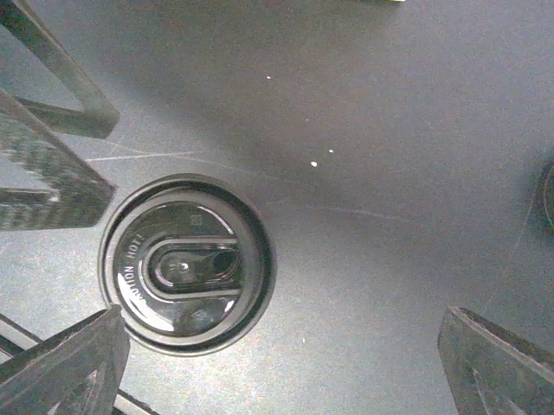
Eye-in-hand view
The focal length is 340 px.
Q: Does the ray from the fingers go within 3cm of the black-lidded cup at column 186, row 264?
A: nope
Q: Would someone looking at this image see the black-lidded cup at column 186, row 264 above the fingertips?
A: yep
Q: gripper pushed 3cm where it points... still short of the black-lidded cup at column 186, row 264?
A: yep
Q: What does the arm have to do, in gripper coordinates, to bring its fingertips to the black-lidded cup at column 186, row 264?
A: 4.5cm to the left; 2.1cm down; 5.9cm forward
